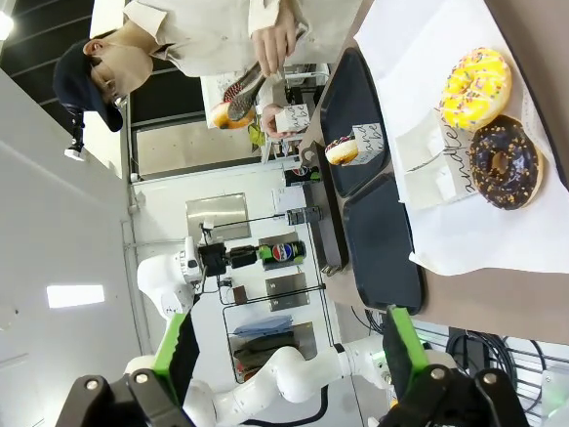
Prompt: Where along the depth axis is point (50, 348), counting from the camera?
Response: around 166.8 centimeters

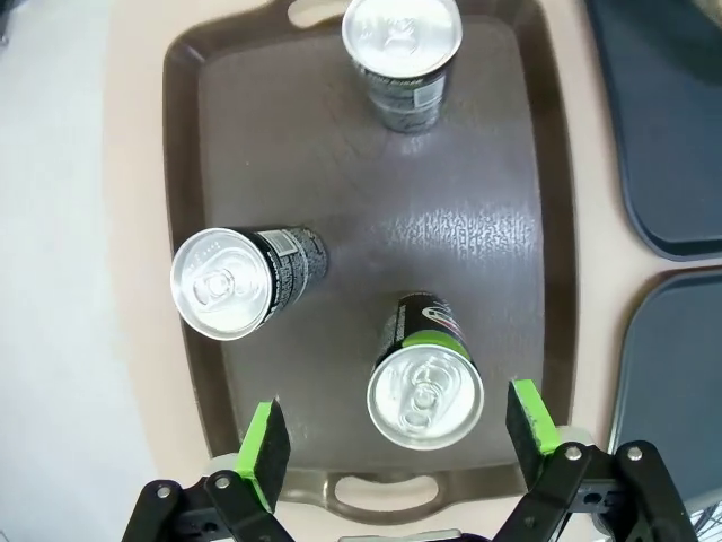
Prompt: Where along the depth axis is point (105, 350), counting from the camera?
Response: around 33.4 centimeters

